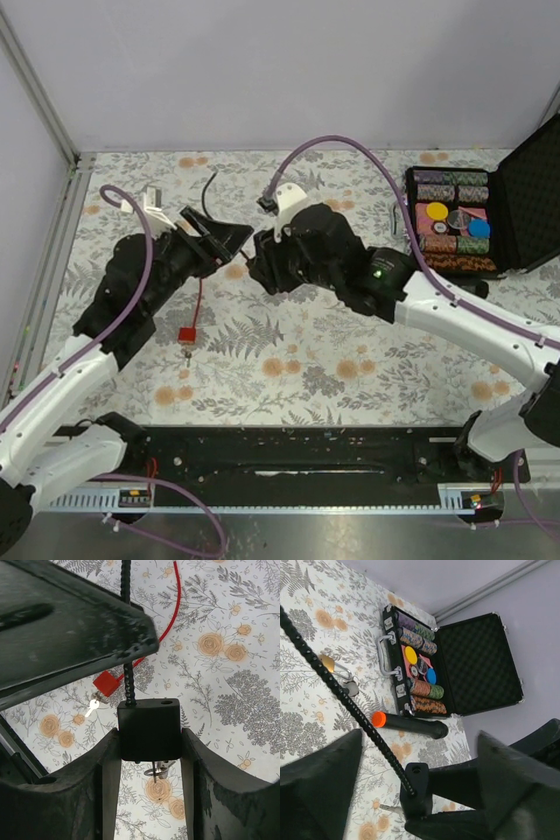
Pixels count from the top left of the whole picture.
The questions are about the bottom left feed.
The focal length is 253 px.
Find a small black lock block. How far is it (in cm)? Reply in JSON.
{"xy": [148, 729], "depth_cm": 13.1}
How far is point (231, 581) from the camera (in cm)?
41.1
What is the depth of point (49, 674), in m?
0.08
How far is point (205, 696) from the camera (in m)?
0.39
